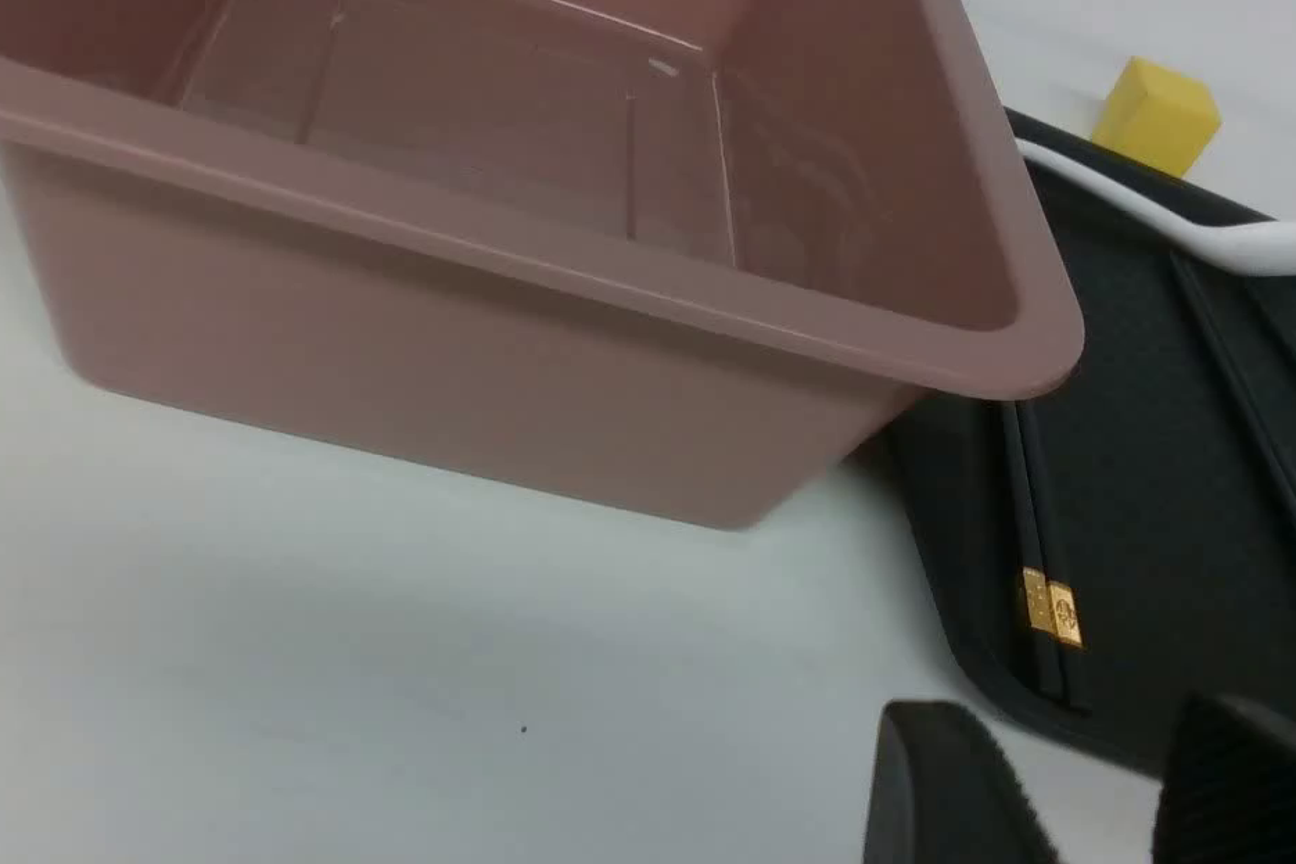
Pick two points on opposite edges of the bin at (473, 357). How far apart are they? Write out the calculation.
True size: about 20.6 cm
Edge pixels: (27, 248), (1055, 248)
Size in the image = 1055 - 27 = 1028 px
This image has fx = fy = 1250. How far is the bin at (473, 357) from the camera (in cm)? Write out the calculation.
Distance from the camera = focal length * true size / size in the image = 1250 * 20.6 / 1028 = 25.0 cm
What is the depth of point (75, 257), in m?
0.239
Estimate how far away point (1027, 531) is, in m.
0.328
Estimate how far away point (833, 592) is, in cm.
30.8
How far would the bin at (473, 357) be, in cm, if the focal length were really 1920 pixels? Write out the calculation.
Distance from the camera = focal length * true size / size in the image = 1920 * 20.6 / 1028 = 38.5 cm
